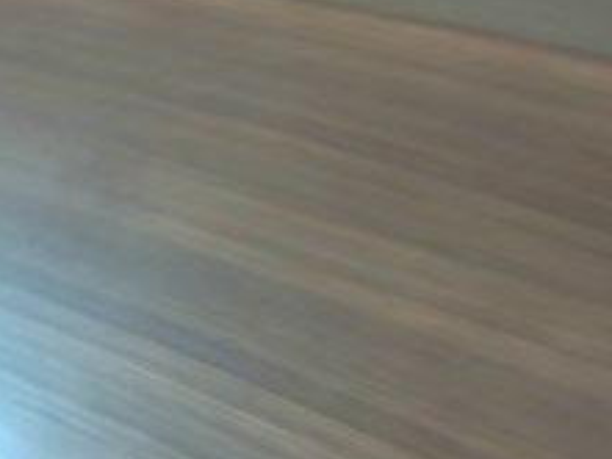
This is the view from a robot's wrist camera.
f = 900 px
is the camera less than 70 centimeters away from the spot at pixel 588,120 Yes.
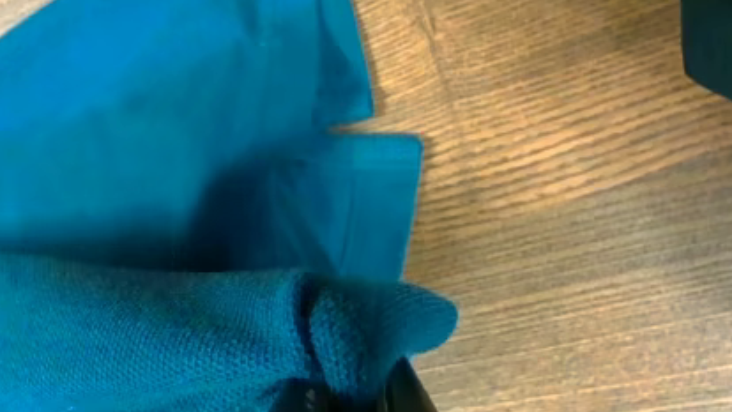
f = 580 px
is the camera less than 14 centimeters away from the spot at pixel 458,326 No.
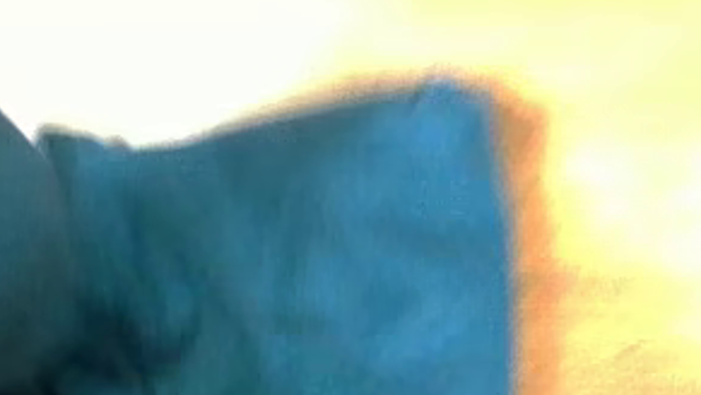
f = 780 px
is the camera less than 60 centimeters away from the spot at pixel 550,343 Yes.
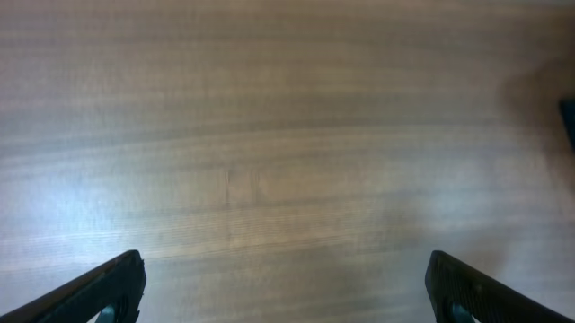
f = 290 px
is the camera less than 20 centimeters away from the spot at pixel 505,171 No.
